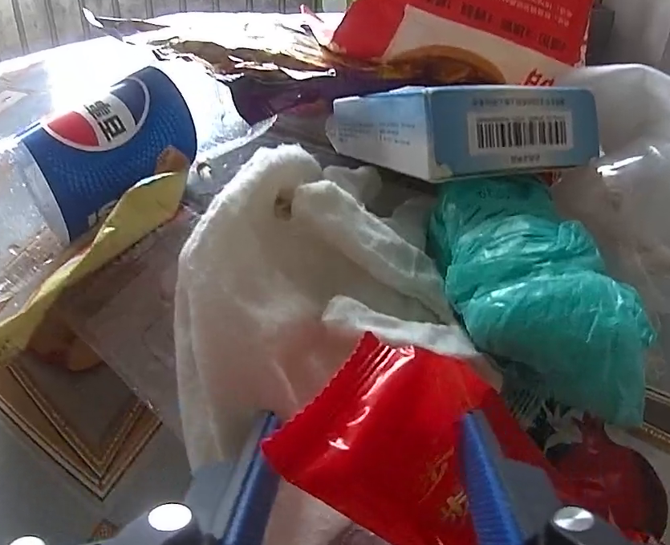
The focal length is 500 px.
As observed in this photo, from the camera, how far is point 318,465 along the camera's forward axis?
9.5cm

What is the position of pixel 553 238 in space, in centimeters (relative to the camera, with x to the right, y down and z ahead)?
(6.3, -1.0, 13.3)

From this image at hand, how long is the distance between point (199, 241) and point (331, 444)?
6.5cm

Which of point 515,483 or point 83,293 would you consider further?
point 83,293

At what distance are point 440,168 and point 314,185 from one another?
41 mm

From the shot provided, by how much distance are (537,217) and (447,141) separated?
1.48 inches

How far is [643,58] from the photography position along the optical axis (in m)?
1.06

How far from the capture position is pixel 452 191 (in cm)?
16.9

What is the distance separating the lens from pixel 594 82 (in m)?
0.18

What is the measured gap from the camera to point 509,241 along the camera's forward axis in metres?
0.14

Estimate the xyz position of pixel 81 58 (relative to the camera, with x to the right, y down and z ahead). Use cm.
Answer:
(-26.8, -22.9, 43.7)

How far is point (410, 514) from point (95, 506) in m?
0.10

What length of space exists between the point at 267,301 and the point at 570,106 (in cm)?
12.6

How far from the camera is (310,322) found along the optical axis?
5.50 inches

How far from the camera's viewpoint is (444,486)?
0.11m

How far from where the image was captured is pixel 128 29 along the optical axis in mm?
231

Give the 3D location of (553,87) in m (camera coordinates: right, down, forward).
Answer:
(0.076, -0.067, 0.155)

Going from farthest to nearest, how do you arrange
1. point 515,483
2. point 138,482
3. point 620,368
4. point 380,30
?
point 380,30, point 138,482, point 620,368, point 515,483

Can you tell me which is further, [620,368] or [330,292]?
[330,292]

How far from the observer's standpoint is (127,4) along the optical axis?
70.87 inches

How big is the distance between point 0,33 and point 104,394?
2.32 m

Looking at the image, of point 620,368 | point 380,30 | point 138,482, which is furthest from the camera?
point 380,30
